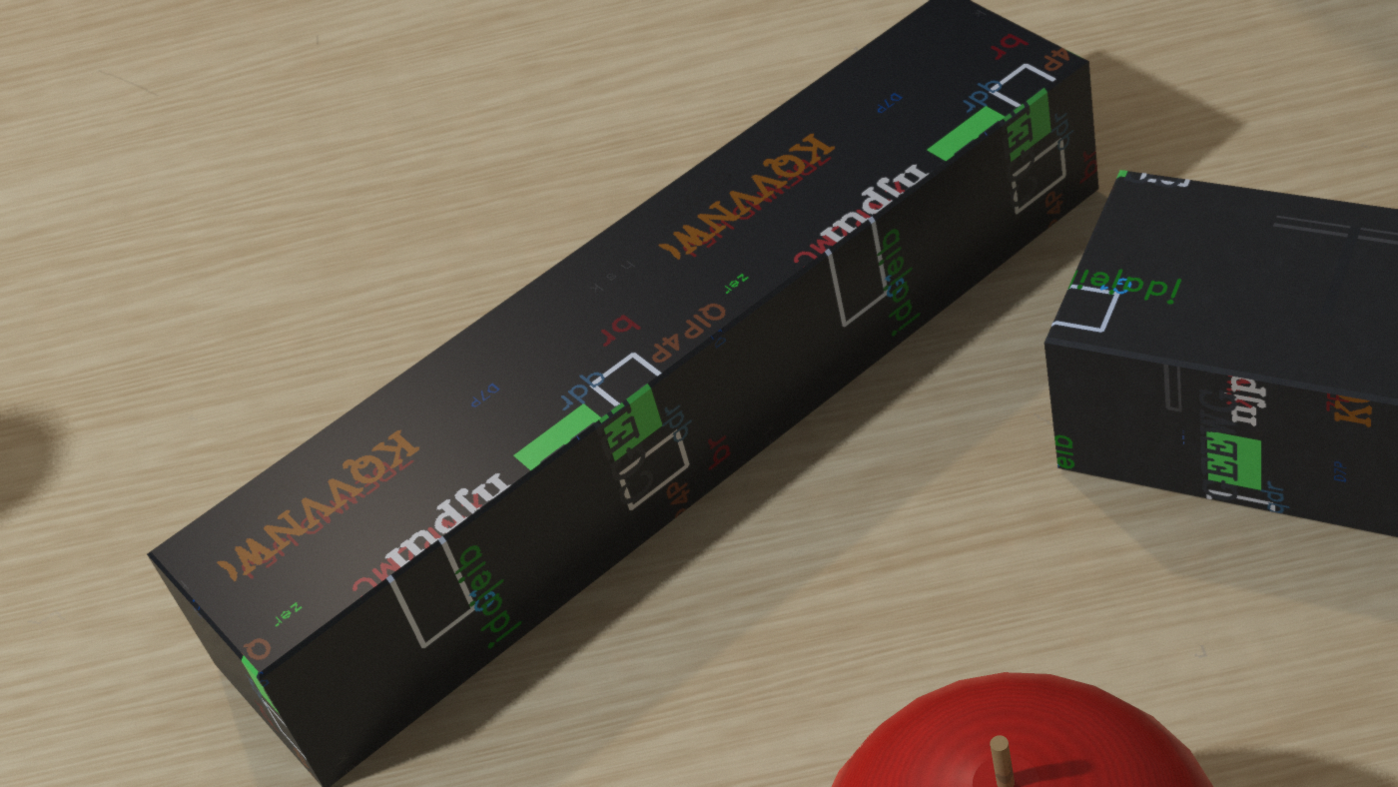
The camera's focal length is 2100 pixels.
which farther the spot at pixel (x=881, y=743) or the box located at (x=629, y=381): box located at (x=629, y=381)
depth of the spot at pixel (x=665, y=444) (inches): 16.0
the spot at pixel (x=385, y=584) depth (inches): 14.8
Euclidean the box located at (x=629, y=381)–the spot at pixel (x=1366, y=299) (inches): 5.3
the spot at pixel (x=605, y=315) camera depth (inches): 16.1
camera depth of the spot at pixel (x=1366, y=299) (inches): 14.7
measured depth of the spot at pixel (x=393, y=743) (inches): 15.6
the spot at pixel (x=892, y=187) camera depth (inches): 16.5
